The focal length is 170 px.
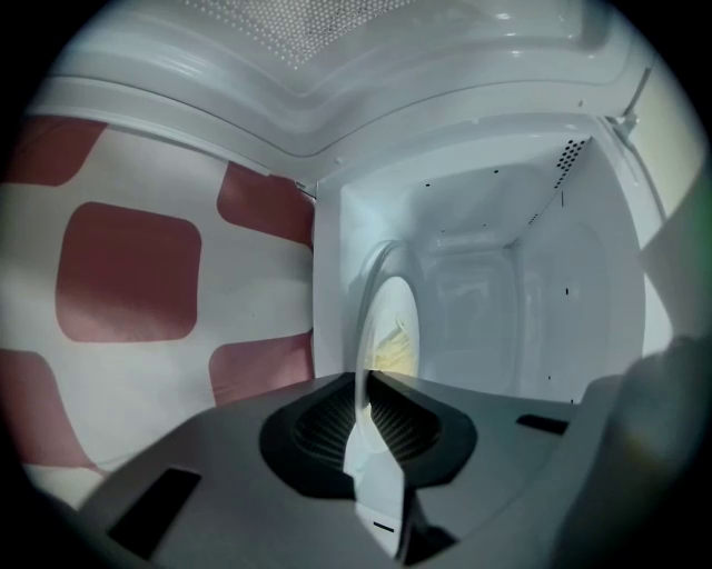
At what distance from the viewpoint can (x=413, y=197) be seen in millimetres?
147

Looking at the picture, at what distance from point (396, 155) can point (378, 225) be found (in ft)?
0.239

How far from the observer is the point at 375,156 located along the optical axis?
0.293ft

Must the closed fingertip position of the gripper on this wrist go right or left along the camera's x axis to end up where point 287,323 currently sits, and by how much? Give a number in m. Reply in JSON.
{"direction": "left", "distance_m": 0.062}

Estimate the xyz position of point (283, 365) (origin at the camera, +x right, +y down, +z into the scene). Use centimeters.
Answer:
(-5.7, 5.8, 11.5)

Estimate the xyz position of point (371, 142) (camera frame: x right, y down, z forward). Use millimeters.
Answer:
(7, -86, 81)

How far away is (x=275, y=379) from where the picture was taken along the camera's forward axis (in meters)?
0.108

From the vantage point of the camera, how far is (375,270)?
14.3cm

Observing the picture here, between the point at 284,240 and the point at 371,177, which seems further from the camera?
the point at 284,240

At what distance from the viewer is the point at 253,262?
103 mm

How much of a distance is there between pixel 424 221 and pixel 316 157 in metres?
0.158

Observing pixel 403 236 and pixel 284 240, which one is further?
pixel 403 236

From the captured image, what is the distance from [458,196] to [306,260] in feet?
0.535

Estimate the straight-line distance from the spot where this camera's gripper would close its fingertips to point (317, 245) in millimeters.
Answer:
94

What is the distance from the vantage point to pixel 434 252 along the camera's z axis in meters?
0.291

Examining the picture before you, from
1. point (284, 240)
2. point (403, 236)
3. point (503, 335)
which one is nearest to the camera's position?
point (284, 240)

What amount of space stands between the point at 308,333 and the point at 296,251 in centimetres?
7.0

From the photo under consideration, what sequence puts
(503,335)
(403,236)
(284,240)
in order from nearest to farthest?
1. (284,240)
2. (403,236)
3. (503,335)

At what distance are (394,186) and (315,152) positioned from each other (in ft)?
0.201

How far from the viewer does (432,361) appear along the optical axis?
0.983 feet

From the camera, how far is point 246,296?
98 mm

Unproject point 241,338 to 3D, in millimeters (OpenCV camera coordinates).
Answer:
(-75, 32, 93)

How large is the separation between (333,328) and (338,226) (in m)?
0.070

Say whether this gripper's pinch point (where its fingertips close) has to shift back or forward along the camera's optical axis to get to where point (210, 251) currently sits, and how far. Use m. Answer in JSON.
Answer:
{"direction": "back", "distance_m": 0.029}

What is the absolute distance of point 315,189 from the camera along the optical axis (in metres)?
0.123

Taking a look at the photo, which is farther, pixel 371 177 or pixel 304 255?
pixel 304 255

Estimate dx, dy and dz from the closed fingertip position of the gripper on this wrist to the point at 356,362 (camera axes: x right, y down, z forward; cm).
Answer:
(-0.9, 0.3, 1.1)
